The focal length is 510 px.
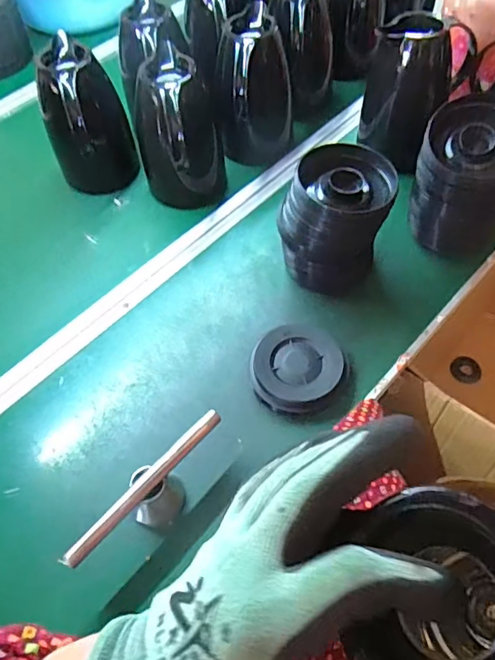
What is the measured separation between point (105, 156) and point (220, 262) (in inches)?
9.96

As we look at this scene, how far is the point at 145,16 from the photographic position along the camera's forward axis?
81.0 centimetres

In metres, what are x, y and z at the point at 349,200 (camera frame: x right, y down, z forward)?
(0.126, -0.160, 0.633)

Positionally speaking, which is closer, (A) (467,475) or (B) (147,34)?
(A) (467,475)

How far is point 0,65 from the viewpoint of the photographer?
3.646 ft

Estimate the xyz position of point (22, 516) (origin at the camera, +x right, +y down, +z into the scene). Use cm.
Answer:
(-25.4, 21.0, 57.8)

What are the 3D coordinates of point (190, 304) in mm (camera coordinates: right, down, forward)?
(-79, -36, 717)

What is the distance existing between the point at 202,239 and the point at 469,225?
1.265 ft

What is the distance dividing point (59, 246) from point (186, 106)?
0.962ft

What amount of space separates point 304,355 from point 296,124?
0.464m

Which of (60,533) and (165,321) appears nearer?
(60,533)

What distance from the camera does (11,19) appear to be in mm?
1079

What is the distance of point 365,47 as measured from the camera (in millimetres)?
933

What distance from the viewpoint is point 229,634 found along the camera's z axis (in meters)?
0.179

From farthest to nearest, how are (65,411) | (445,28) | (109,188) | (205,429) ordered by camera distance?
(109,188) > (445,28) > (65,411) > (205,429)

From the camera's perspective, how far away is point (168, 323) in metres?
0.697

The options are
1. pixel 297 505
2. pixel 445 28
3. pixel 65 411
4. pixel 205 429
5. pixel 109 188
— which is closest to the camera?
pixel 297 505

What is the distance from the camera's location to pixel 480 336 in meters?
1.111

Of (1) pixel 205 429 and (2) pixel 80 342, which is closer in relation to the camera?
(1) pixel 205 429

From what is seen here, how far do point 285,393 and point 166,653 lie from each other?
43.4cm

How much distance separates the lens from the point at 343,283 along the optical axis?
710 millimetres

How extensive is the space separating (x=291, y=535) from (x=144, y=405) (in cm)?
46.7

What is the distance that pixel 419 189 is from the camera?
2.341ft
